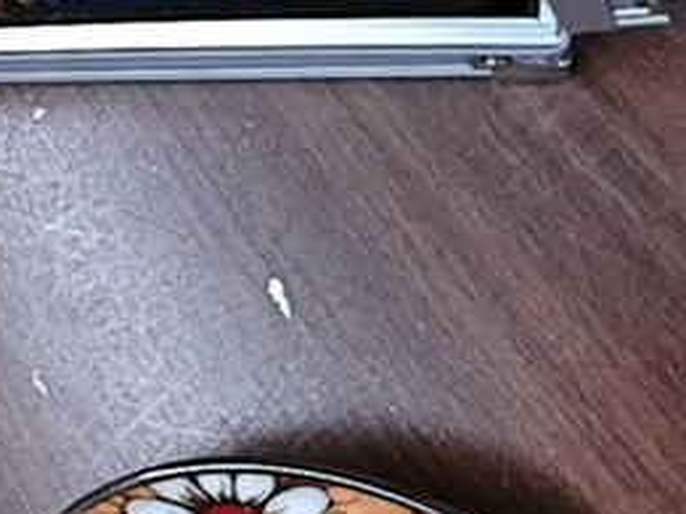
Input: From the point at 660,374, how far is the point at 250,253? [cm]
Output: 8.9
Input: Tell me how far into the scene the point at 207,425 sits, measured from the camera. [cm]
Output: 19.3
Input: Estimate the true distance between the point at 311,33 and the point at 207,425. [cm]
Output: 8.7
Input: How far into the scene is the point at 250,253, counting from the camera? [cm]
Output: 19.3
